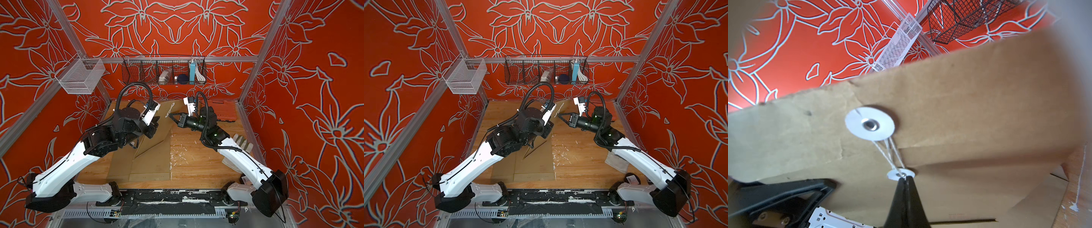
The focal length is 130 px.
Measured at the fingertips, my distance to the metal eyelet at (869, 124) is 53 millimeters.
The approach depth from the fingertips to the small white paper disc at (892, 175) is about 18 millimeters.
To center on the small white paper disc at (892, 175), the arm must translate left.
